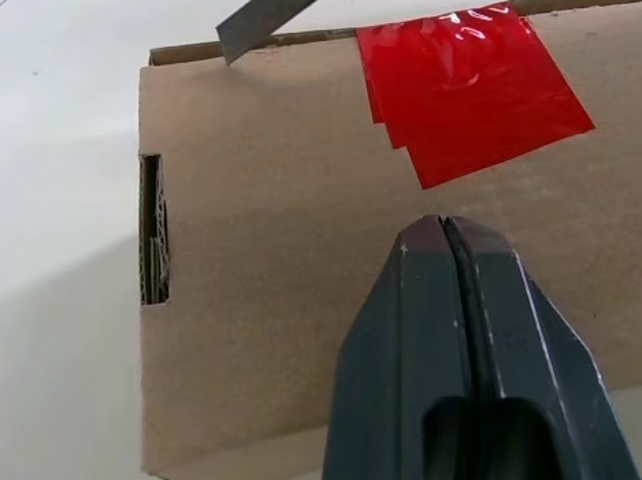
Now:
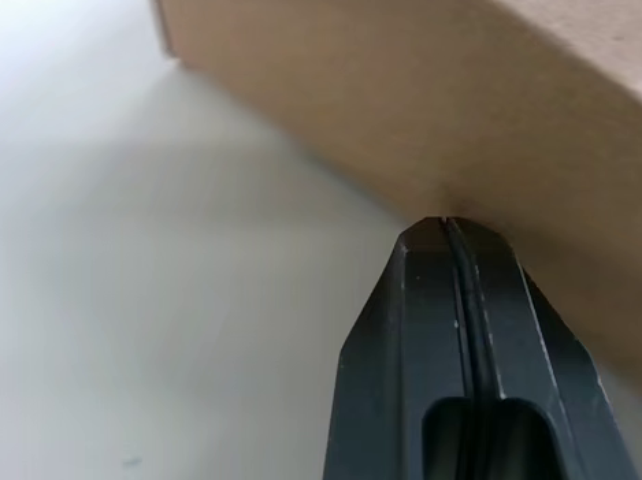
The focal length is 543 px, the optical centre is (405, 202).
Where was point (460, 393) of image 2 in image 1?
on the gripper
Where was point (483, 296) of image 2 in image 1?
on the gripper
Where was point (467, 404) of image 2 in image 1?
on the gripper
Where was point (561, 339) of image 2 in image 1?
on the gripper
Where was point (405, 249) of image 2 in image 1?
on the gripper
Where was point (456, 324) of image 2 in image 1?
on the gripper
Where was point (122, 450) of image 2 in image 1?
out of view
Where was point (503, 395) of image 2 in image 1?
on the gripper
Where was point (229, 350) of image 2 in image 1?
out of view
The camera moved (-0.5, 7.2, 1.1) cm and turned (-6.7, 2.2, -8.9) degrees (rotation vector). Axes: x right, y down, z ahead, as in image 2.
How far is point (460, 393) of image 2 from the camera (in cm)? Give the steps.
In image 1: it moves with the camera, so can't triangulate
Depth ~ 5.7 cm
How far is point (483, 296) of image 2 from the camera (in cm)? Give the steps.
In image 1: it moves with the camera, so can't triangulate
Depth ~ 6.6 cm
